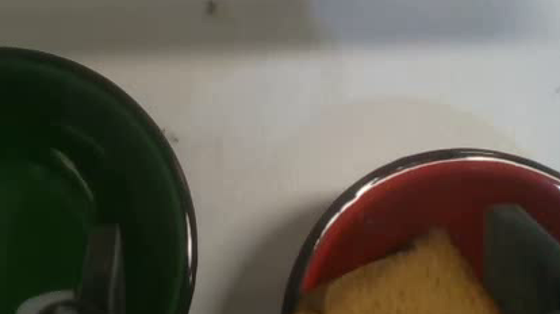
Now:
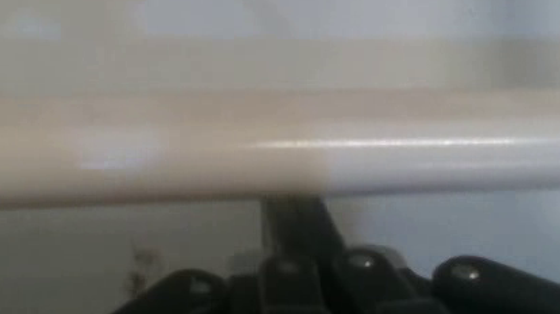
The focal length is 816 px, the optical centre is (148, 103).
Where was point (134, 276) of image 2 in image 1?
[210, 2]
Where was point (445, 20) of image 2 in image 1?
out of view
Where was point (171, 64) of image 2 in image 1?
out of view
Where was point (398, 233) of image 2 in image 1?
out of view
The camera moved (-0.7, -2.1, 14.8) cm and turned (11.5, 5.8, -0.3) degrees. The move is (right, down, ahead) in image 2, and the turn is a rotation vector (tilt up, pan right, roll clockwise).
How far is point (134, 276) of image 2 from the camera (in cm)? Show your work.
Same point in image 1: (210, 2)
Lens distortion: small
With the camera's turn undone = (210, 2) rotated by (-11.5, -5.8, 0.3) degrees = (127, 167)
Parallax in y = 167 - 276 = -109 px
Pixels from centre = 167 - 103 = 64 px
Depth = (focal length * move down - pixels from centre * move ahead) / parallax = (816 * (-2.1) - 64 * 14.8) / (-109) = (-1713.6 - 947.2) / (-109) = -2660.8 / (-109) = 24.4 cm
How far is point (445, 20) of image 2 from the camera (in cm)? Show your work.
Same point in image 1: out of view, so can't triangulate
Depth ≈ 31.5 cm
